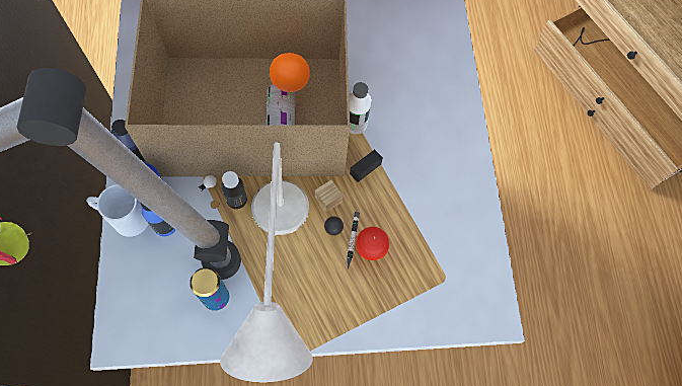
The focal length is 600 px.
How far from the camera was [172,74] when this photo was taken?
1359mm

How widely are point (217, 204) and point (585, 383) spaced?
1515 millimetres

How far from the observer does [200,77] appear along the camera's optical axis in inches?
53.51

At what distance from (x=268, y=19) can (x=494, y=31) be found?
1.62 m

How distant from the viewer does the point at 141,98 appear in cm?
115.3

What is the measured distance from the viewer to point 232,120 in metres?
1.32

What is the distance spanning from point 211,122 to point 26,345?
623 millimetres

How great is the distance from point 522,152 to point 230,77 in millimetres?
1425

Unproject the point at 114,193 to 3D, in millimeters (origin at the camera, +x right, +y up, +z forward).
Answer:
(-444, 0, 1172)

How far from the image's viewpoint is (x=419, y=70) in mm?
1396

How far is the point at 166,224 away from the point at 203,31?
1.402ft

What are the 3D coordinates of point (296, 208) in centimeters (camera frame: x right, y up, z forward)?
(-9.2, -3.1, 123.5)

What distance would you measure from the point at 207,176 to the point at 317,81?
33.8 centimetres

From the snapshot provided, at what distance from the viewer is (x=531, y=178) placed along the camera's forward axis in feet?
7.72

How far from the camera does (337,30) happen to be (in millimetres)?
1297

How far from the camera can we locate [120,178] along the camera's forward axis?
76.3 centimetres

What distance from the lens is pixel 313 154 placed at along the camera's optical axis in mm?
1184

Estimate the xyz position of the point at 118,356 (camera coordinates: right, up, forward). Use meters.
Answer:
(-0.420, -0.307, 1.128)
